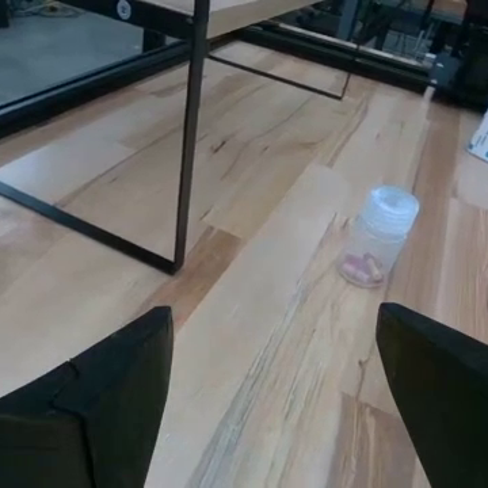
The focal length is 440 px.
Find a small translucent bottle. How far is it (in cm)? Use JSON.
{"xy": [385, 218], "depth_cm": 26.3}
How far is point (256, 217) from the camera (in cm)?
33.6
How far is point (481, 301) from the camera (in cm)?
30.2
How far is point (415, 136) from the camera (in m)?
0.515
